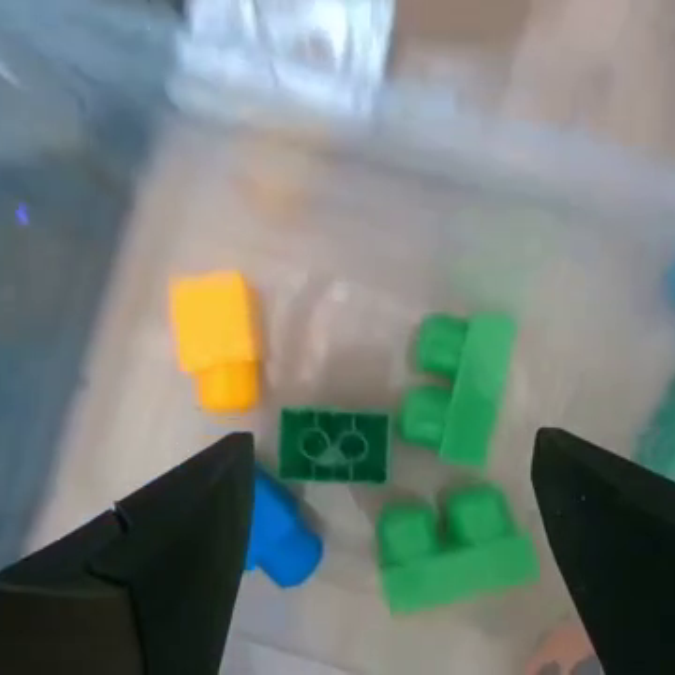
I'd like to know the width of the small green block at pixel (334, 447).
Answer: 29 mm
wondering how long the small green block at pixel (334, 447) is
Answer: 44 mm
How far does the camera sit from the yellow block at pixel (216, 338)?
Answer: 253 mm
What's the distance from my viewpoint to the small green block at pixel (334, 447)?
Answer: 247 mm
